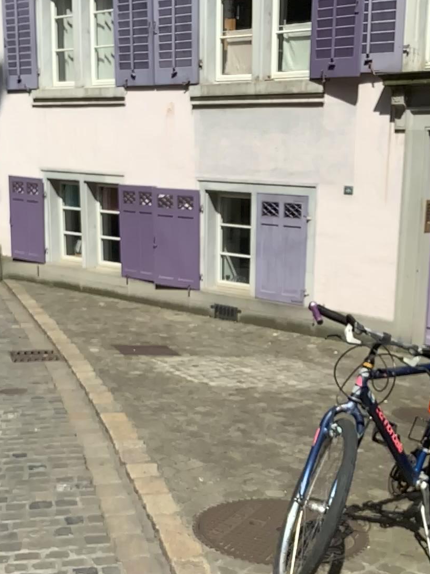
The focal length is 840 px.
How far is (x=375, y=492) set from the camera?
3.77 meters

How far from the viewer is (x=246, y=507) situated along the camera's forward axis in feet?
11.9

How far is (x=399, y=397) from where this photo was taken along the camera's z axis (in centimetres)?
309

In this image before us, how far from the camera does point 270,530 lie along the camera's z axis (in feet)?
11.1

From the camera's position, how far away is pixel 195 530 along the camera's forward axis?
338cm

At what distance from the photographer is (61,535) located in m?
3.42
